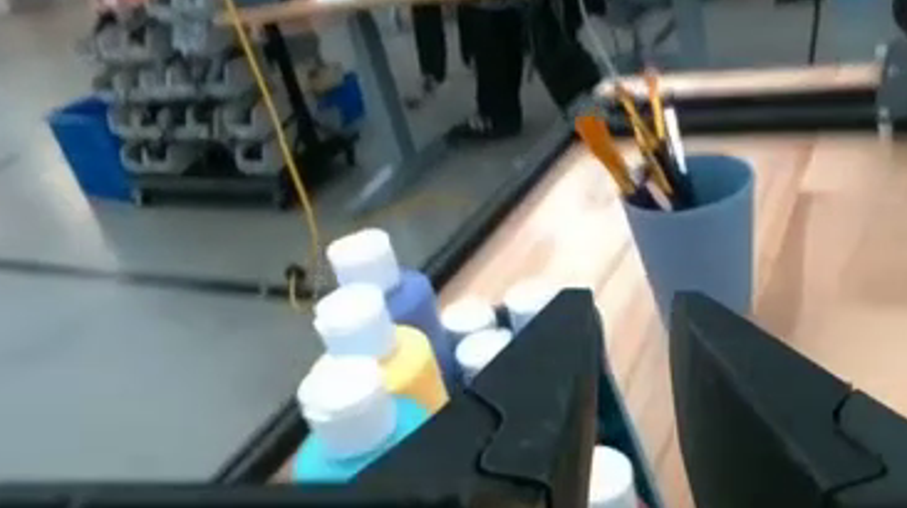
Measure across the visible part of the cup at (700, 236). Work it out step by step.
Real size: about 6.7 cm
Endpoints: (637, 245), (752, 230)
Apparent size = sqrt((752 - 637)^2 + (245 - 230)^2) = 116 px
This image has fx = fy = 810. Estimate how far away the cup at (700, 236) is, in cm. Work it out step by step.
Depth = focal length * real size / apparent size = 810 * 6.7 / 116 = 46.8 cm
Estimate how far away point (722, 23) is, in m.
3.857
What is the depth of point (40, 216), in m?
3.671
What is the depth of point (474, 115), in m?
3.523
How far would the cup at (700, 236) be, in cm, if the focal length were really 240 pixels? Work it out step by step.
Depth = focal length * real size / apparent size = 240 * 6.7 / 116 = 13.9 cm
